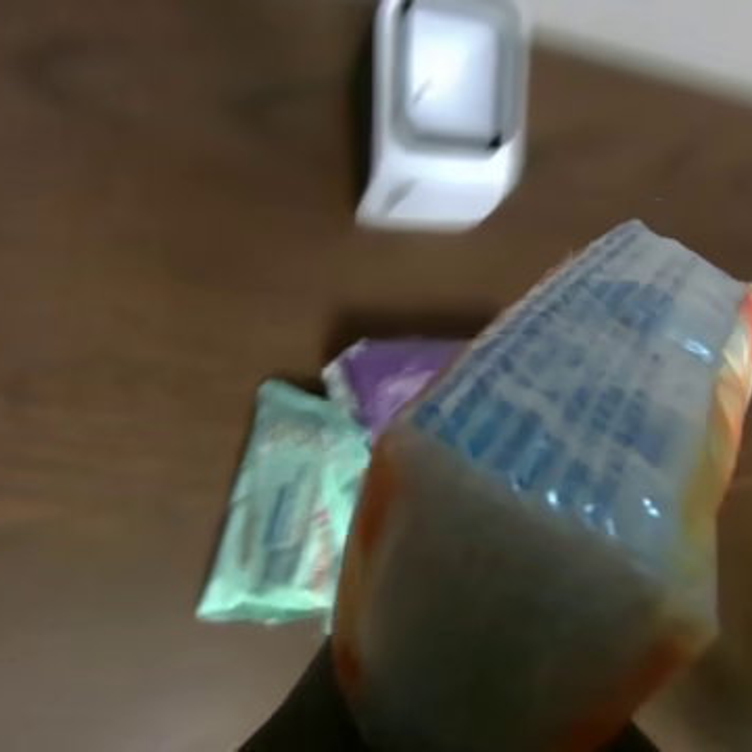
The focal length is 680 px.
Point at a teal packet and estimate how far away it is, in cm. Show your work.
Position in the image: (306, 456)
Endpoints: (261, 620), (323, 399)
Apparent size = √((323 - 261)² + (620 - 399)²) = 230 px
True size ≈ 12.1 cm
Depth = focal length · true size / apparent size = 680 · 12.1 / 230 = 35.8 cm
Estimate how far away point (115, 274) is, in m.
0.369
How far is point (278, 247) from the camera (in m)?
0.409
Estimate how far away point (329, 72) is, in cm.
44.0
